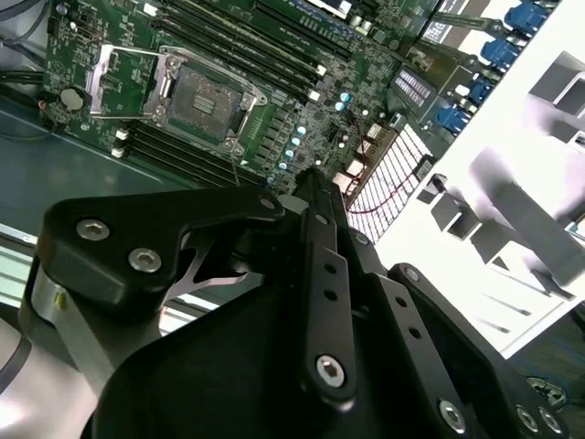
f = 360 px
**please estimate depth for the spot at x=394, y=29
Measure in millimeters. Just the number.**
299

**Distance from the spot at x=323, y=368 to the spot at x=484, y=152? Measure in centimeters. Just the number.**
36.9

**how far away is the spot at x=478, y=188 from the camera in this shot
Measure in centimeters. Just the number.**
38.8

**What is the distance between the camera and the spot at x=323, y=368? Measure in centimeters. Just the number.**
6.5

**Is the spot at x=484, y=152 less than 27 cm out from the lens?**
no

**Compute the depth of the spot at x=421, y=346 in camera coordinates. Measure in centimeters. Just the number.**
8.1

